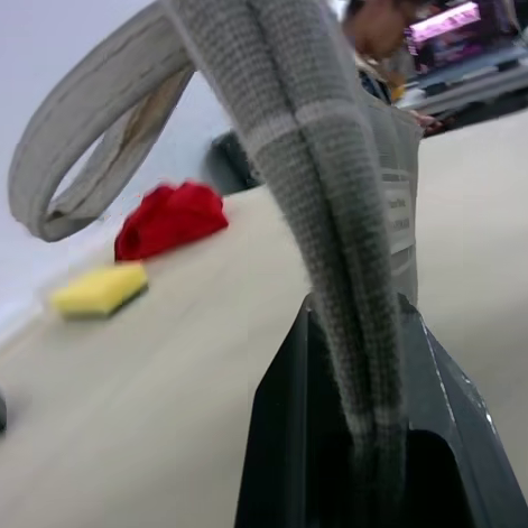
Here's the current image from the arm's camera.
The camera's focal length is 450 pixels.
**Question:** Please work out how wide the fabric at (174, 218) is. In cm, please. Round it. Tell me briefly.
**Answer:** My estimate is 9 cm.

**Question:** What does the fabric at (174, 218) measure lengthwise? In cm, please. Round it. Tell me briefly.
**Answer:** About 16 cm.

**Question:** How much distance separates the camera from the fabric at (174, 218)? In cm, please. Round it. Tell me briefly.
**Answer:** The camera is 64 cm from the fabric at (174, 218).

